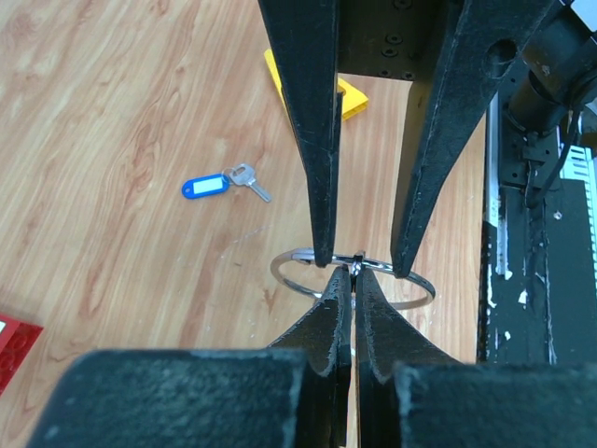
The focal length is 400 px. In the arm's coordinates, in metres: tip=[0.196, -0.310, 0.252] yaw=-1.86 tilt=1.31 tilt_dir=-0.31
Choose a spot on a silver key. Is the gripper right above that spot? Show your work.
Silver key: at (242, 173)
Going straight down, the gripper lands at: (336, 353)
Offset right in the picture ≈ -0.105 m
Offset up in the picture ≈ 0.180 m
Picture right, in the arm's axes = (cos(yaw), sin(yaw)) = (cos(-1.86), sin(-1.86)) = (-0.285, -0.958)
Picture up, in the arm's axes = (-sin(yaw), cos(yaw)) = (0.958, -0.285)
Move = offset right · picture right + offset up · picture up = -0.105 · (-0.285, -0.958) + 0.180 · (0.958, -0.285) = (0.202, 0.049) m
New position = tip + move = (0.196, -0.310) + (0.202, 0.049) = (0.398, -0.261) m
Distance to move = √(0.202² + 0.049²) = 0.208 m
Lined up (within 0.02 m)? 0.208 ≥ 0.02, so no
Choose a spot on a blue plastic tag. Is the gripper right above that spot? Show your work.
Blue plastic tag: at (209, 186)
Going straight down, the gripper lands at: (336, 353)
Offset right in the picture ≈ -0.135 m
Offset up in the picture ≈ 0.160 m
Picture right, in the arm's axes = (cos(yaw), sin(yaw)) = (cos(-1.86), sin(-1.86)) = (-0.285, -0.958)
Picture up, in the arm's axes = (-sin(yaw), cos(yaw)) = (0.958, -0.285)
Move = offset right · picture right + offset up · picture up = -0.135 · (-0.285, -0.958) + 0.160 · (0.958, -0.285) = (0.192, 0.084) m
New position = tip + move = (0.196, -0.310) + (0.192, 0.084) = (0.388, -0.226) m
Distance to move = √(0.192² + 0.084²) = 0.210 m
Lined up (within 0.02 m)? 0.210 ≥ 0.02, so no
